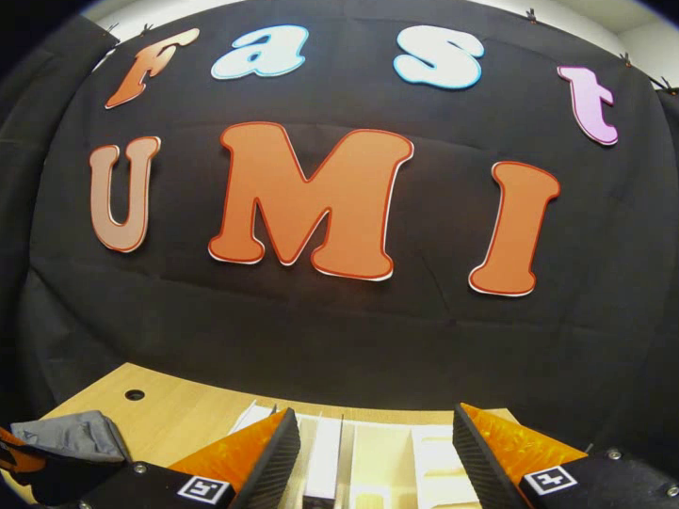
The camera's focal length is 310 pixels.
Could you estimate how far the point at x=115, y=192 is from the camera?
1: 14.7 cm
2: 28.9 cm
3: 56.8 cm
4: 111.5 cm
3
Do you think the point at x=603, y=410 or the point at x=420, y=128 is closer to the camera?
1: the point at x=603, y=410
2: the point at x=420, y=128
2
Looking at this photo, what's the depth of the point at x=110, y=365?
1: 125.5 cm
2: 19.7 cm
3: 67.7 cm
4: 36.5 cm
3
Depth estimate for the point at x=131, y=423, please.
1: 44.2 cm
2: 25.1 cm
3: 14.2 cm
1
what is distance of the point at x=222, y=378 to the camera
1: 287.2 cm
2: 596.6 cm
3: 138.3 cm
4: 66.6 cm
4
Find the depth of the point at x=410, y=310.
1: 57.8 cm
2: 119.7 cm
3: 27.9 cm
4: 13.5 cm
1
